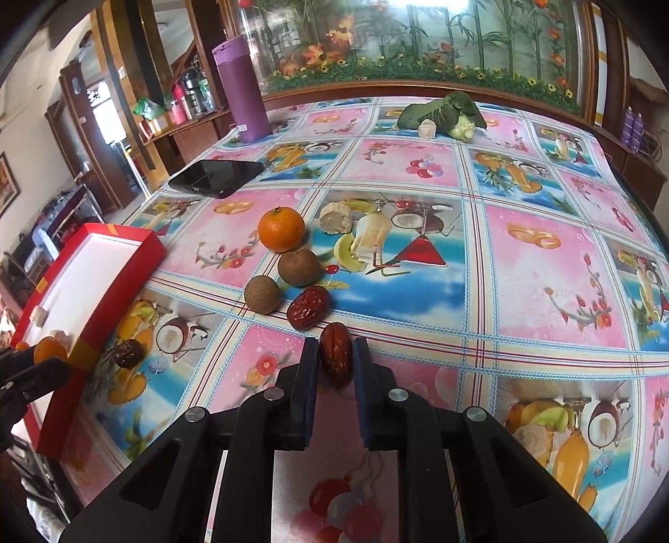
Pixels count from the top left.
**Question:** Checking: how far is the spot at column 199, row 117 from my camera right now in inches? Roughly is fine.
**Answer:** Its depth is about 46 inches.

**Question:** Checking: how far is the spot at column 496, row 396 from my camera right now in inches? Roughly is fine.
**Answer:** Its depth is about 4 inches.

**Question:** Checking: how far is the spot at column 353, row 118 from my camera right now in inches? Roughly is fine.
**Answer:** Its depth is about 16 inches.

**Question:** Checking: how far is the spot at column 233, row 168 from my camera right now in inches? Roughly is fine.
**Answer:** Its depth is about 12 inches.

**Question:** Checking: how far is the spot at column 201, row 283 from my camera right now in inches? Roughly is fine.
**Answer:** Its depth is about 7 inches.

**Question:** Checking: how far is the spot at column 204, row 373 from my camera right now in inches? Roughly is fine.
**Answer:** Its depth is about 5 inches.

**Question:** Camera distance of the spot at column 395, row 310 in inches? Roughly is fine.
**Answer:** 6 inches.

